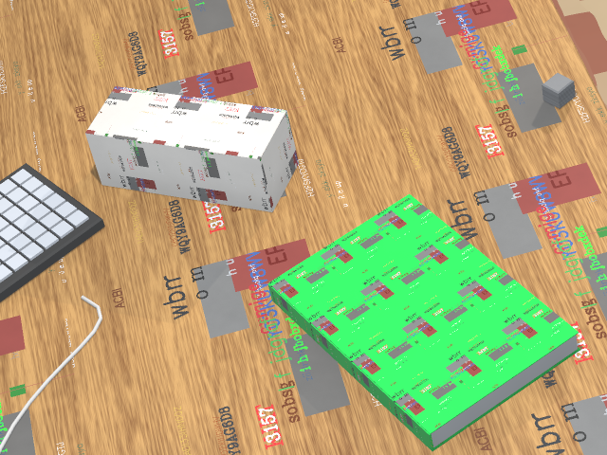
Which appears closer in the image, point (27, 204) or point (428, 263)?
point (428, 263)

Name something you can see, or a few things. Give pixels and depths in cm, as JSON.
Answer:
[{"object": "block", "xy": [559, 90], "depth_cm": 196.8}]

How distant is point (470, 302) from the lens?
1787 millimetres

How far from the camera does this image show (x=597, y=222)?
186.5 cm

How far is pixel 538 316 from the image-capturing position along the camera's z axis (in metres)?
1.76

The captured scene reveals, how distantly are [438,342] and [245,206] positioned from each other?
289 millimetres

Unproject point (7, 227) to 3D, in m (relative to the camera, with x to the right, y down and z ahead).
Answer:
(-0.292, 0.000, 1.967)

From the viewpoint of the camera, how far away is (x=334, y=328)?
179.2 centimetres

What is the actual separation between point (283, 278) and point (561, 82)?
0.36 meters

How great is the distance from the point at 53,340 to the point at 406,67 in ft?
1.56

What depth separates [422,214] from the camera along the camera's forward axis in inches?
73.85

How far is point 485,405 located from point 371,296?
0.16 m

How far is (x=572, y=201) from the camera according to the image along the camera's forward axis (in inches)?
74.38

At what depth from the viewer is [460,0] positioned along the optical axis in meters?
2.13

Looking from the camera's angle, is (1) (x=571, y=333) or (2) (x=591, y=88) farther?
(2) (x=591, y=88)

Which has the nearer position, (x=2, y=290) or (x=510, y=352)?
(x=510, y=352)

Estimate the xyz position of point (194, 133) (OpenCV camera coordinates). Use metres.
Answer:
(-0.105, -0.091, 1.936)

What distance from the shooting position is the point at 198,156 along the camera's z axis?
1.93 m
